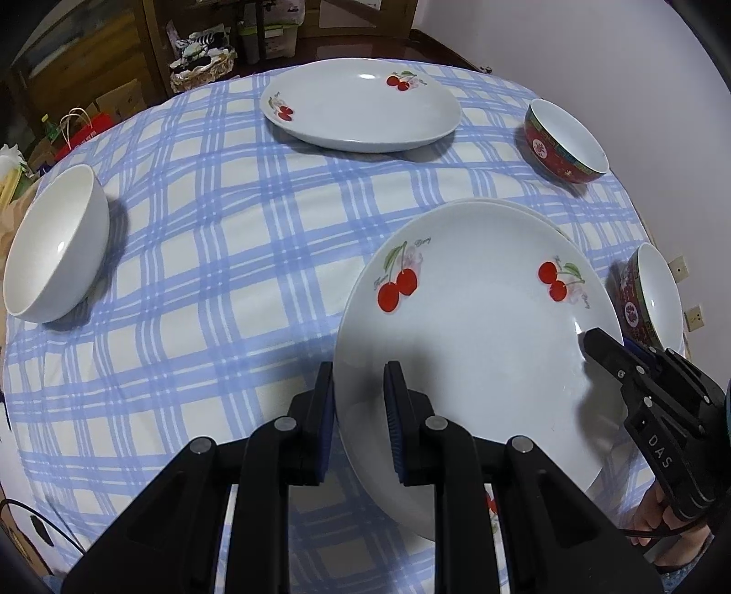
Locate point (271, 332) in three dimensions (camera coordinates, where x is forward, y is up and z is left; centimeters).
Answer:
(15.1, -1.9, 5.0)

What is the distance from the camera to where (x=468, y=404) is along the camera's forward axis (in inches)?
5.52

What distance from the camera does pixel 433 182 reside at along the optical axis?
7.28 inches

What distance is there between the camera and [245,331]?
148mm

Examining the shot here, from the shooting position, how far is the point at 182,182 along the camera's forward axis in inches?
6.84

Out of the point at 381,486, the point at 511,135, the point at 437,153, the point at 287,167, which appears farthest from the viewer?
the point at 511,135

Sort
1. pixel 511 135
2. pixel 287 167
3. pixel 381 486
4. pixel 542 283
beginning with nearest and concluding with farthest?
pixel 381 486 < pixel 542 283 < pixel 287 167 < pixel 511 135

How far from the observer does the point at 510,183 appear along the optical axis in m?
0.196

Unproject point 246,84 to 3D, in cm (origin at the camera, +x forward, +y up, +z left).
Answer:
(23.4, 24.5, 13.3)

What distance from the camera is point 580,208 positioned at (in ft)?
0.711

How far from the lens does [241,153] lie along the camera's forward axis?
0.187 m

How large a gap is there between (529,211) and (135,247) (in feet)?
0.915

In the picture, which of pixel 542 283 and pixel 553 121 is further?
pixel 553 121

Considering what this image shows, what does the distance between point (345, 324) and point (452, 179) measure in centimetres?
14.2

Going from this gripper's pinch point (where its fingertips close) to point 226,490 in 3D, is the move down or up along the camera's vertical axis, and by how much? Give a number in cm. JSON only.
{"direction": "down", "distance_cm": 2.2}

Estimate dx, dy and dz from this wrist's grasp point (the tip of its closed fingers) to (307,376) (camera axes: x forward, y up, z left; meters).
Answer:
(0.017, -0.008, 0.030)

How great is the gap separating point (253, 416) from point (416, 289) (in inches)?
4.43

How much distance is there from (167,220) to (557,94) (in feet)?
4.658

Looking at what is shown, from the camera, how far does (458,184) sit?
7.41 inches

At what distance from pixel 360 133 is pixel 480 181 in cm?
11.2

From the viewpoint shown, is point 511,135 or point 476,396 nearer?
point 476,396

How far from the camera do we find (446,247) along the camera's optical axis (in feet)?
0.485

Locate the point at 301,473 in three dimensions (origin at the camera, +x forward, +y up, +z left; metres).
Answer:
(0.065, -0.048, 0.017)

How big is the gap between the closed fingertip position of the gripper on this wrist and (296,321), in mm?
48

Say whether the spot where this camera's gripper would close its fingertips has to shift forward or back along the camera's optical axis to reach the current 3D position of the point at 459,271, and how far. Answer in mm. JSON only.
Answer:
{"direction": "forward", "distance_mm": 23}

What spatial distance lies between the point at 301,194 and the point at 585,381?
22.9 centimetres
